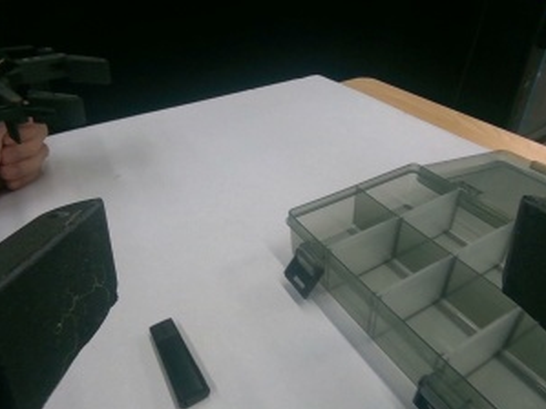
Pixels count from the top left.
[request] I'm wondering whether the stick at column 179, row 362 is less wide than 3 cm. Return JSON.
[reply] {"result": true}
